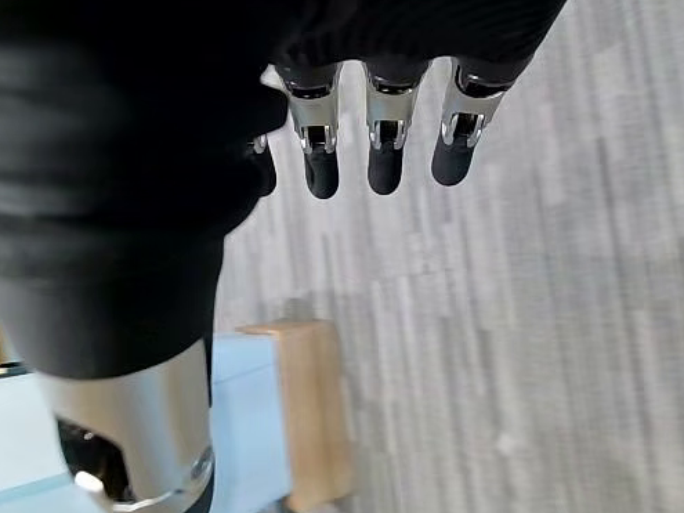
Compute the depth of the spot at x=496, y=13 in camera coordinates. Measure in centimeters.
7.1 cm
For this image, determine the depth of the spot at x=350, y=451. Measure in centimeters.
105.2 cm
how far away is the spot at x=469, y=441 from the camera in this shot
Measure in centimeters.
76.1 cm
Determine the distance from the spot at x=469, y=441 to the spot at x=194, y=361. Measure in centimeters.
79.7 cm
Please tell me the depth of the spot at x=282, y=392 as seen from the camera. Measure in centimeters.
99.1 cm
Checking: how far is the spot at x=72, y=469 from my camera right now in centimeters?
6.9 cm
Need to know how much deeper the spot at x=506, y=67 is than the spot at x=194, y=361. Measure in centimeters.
2.8 cm
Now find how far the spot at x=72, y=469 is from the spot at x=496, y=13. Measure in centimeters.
9.9 cm
